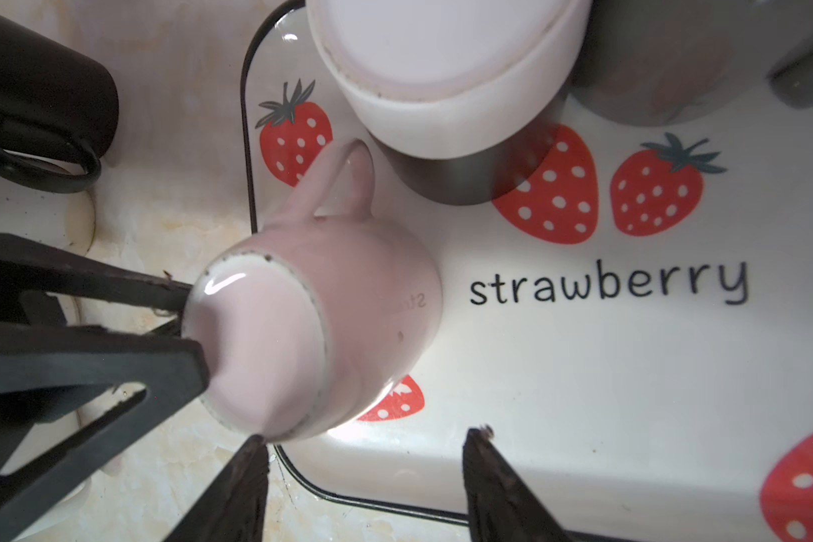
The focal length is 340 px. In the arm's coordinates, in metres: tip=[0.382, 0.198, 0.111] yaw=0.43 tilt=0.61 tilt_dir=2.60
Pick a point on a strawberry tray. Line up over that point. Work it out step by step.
Strawberry tray: pixel (645, 342)
Spot straight below the gripper: (423, 362)
Gap right in the picture ~ 0.098 m
Gap up in the picture ~ 0.017 m
Picture right, in the arm's axes = (cos(yaw), sin(yaw)) = (cos(0.43), sin(0.43)) = (0.909, 0.417)
Picture up, in the arm's axes = (-sin(yaw), cos(yaw)) = (-0.417, 0.909)
Move = gap right * picture right + gap up * picture up = 0.098 * (0.909, 0.417) + 0.017 * (-0.417, 0.909) = (0.082, 0.056) m
New position = tip + move = (0.382, 0.198) + (0.082, 0.056) = (0.464, 0.254) m
Length of the move = sqrt(0.082**2 + 0.056**2) = 0.099 m
Lined up already (within 0.02 m)? 0.099 >= 0.02, so no
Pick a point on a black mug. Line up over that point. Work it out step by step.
Black mug: pixel (5, 90)
Spot straight below the gripper: (423, 362)
Gap right in the picture ~ -0.240 m
Gap up in the picture ~ 0.150 m
Picture right, in the arm's axes = (cos(yaw), sin(yaw)) = (cos(0.43), sin(0.43)) = (0.909, 0.417)
Picture up, in the arm's axes = (-sin(yaw), cos(yaw)) = (-0.417, 0.909)
Move = gap right * picture right + gap up * picture up = -0.240 * (0.909, 0.417) + 0.150 * (-0.417, 0.909) = (-0.281, 0.036) m
New position = tip + move = (0.382, 0.198) + (-0.281, 0.036) = (0.101, 0.234) m
Length of the move = sqrt((-0.281)**2 + 0.036**2) = 0.283 m
Lined up already (within 0.02 m)? 0.283 >= 0.02, so no
